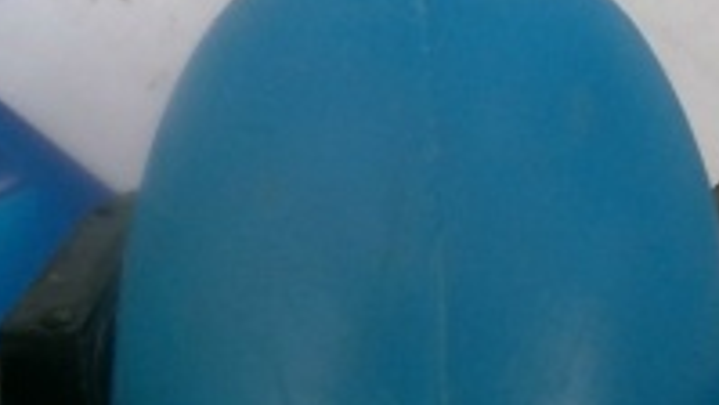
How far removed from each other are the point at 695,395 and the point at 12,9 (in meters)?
0.341

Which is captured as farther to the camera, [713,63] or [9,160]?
[713,63]

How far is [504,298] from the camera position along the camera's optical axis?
0.232 feet

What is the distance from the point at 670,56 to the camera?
0.356 m

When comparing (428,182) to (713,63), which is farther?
(713,63)

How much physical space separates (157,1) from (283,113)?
28.6 cm

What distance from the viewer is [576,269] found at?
0.239 ft

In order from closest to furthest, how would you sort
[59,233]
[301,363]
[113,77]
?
[301,363]
[59,233]
[113,77]

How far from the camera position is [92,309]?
0.253 feet

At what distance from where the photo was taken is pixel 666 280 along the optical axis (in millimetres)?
76

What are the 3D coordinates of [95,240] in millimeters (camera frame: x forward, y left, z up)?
(91, 31, -5)

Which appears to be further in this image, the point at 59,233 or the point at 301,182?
the point at 59,233

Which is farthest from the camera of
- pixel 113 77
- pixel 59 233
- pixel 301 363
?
pixel 113 77

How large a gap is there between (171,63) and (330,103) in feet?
0.942

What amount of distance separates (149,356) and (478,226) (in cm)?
3.3

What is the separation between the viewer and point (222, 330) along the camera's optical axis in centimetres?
7.1

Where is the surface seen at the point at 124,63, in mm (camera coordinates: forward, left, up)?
(348, 107, 63)

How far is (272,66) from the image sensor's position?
0.082 metres

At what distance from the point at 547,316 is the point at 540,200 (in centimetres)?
1.1

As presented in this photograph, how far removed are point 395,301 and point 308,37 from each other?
0.031m

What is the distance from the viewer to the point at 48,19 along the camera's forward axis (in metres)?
0.341

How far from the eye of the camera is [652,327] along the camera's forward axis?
0.241 ft

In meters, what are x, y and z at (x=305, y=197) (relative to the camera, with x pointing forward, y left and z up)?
(0.074, 0.005, 0.001)
